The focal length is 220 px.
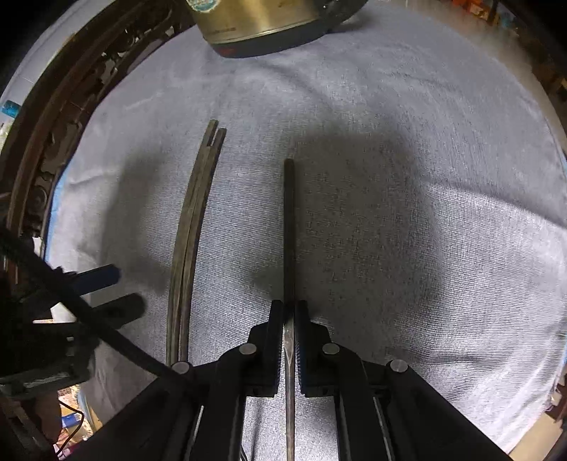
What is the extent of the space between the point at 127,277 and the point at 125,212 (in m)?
0.07

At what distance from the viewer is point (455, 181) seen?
0.11 metres

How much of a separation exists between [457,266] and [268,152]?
0.15 m

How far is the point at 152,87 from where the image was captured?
0.20 metres

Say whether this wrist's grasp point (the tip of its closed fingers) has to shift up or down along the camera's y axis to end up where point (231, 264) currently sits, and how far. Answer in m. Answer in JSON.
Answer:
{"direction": "up", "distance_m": 0.027}

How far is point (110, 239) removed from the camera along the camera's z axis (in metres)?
0.18

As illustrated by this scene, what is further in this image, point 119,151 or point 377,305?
point 119,151

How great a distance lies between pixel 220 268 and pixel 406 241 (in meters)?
0.12

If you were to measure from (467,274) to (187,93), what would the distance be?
0.30m

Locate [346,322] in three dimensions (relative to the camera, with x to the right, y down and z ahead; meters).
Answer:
(0.035, 0.042, 0.118)

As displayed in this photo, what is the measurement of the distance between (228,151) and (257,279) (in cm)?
9.7

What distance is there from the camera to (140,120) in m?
0.19

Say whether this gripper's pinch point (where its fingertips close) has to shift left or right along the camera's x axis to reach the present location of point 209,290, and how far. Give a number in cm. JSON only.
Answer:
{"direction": "left", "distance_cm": 5.4}

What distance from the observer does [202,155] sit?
6.06 inches

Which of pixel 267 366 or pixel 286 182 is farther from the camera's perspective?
pixel 286 182

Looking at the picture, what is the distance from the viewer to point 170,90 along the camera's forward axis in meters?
0.18

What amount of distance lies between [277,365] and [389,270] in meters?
0.08

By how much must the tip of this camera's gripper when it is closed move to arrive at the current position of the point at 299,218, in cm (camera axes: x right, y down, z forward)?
(0.6, -5.5, 0.1)

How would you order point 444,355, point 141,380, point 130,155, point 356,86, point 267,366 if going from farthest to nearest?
point 130,155 → point 141,380 → point 356,86 → point 444,355 → point 267,366

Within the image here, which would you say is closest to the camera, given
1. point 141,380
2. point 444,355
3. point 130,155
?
point 444,355

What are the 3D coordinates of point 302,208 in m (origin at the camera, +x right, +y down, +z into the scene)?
(0.009, -0.025, 0.131)

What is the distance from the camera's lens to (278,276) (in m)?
0.13

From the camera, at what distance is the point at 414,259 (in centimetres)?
11.2

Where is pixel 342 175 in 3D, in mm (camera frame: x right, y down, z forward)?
(34, -46, 127)

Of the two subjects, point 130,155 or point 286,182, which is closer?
point 286,182

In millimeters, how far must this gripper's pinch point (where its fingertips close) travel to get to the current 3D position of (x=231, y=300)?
38

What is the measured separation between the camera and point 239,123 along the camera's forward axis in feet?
0.49
